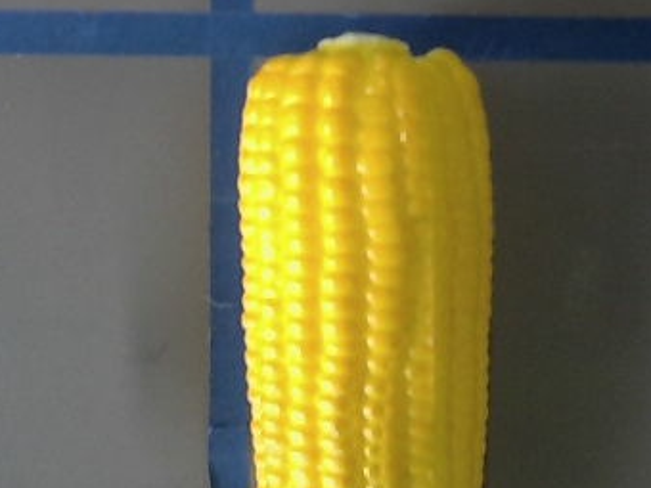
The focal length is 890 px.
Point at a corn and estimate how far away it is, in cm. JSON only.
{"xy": [362, 180], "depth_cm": 16.1}
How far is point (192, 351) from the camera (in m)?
0.214
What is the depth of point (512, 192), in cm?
20.6
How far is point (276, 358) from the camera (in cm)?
17.4
